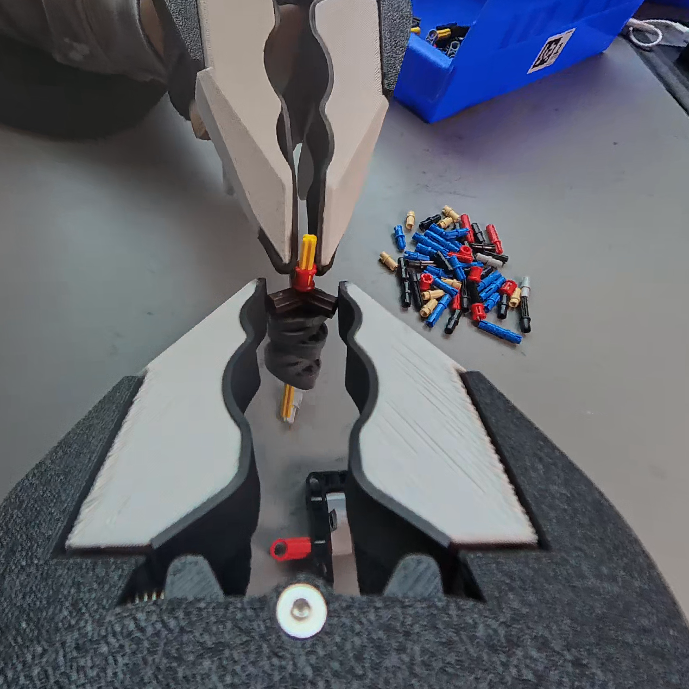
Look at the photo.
[request] i need the depth for the surface at column 389, row 20
Use inches. Format: JSON
[reply] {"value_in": 6.1}
[request] Is the surface at column 42, row 167 farther from the camera than the small assembly located at column 295, row 341, or is it the other way around? Format: JSON
[reply] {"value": "surface at column 42, row 167"}
[request] How far is the small assembly located at column 295, row 341 to the surface at column 156, row 83? Use inches. Format: JSON
[reply] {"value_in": 10.9}
[request] does the surface at column 173, row 486 exceed 5 inches in distance from the camera
Format: JSON
[reply] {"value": false}
[request] the depth at the surface at column 247, row 574? Use inches. Format: JSON
[reply] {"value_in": 6.7}
[request] How far off is the surface at column 156, row 83 from whoever took this picture? Use inches. Format: JSON
[reply] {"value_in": 11.9}
[request] Which of the surface at column 186, row 153 and the surface at column 21, row 386 is at the front, depth-wise? Format: JSON
[reply] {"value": "surface at column 21, row 386"}
